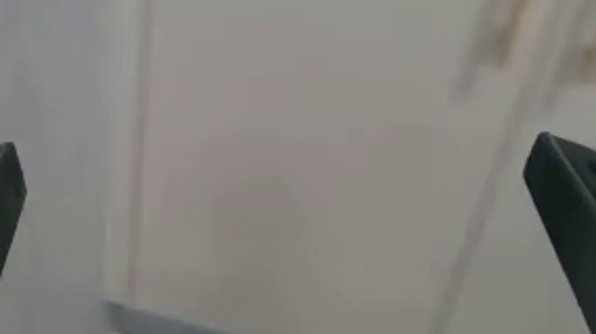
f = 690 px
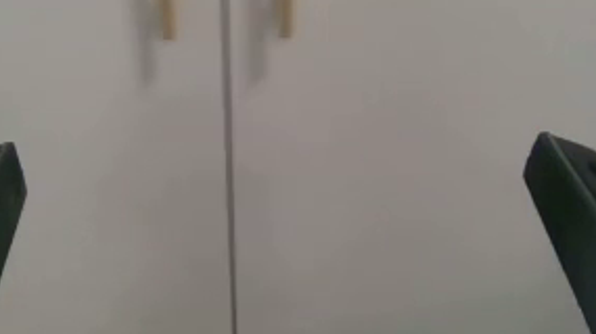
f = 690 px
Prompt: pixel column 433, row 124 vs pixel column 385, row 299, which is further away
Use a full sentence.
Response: When pixel column 433, row 124 and pixel column 385, row 299 are compared by camera distance, the farther is pixel column 385, row 299.

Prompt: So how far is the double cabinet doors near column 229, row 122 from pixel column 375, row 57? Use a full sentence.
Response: The real-world distance between the double cabinet doors near column 229, row 122 and pixel column 375, row 57 is approximately 4.9 inches.

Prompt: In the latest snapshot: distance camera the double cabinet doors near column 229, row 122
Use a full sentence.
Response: The image puts the double cabinet doors near column 229, row 122 at a depth of 21.2 inches.

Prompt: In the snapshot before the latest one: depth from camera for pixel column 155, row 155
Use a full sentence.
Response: From where the picture was taken, pixel column 155, row 155 is about 32.3 inches away.

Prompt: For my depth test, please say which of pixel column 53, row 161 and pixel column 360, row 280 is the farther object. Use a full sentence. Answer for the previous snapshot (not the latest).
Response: Between pixel column 53, row 161 and pixel column 360, row 280, the object deeper in the scene is pixel column 360, row 280.

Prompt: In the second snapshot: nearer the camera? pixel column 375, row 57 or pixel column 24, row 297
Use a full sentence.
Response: In the comparison between pixel column 375, row 57 and pixel column 24, row 297, the closer to the camera is pixel column 375, row 57.

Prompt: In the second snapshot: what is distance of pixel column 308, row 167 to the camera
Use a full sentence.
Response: The image puts pixel column 308, row 167 at a depth of 22.3 inches.

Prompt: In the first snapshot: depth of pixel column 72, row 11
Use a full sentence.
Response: Pixel column 72, row 11 has a depth from the camera of 25.0 inches.

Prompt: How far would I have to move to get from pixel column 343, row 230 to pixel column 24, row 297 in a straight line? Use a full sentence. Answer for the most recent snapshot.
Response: In the real scene, pixel column 343, row 230 and pixel column 24, row 297 are separated by 12.1 inches, point to point.

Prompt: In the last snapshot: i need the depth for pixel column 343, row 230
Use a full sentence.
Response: Relative to the camera, pixel column 343, row 230 sits at a depth of 23.8 inches.

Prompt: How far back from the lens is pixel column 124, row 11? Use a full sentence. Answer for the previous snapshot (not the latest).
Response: From where the picture was taken, pixel column 124, row 11 is about 29.2 inches away.

